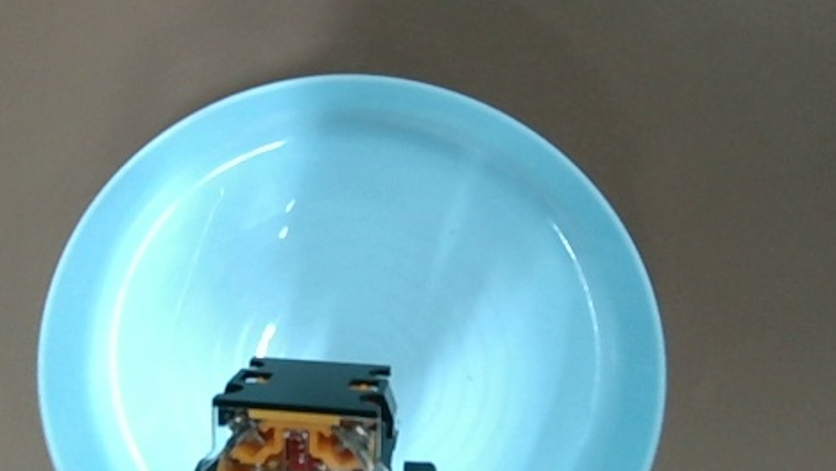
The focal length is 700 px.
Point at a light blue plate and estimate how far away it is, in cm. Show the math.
Location: (319, 217)
Opposite edges: (50, 290), (662, 345)
Apparent size = √((662 − 50)² + (345 − 290)²) = 614 px
Physical size ≈ 18.0 cm
Depth = focal length × physical size ÷ apparent size = 700 × 18.0 ÷ 614 = 20.5 cm
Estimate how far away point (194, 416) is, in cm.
22.1
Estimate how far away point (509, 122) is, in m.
0.193
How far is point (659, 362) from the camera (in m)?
0.199
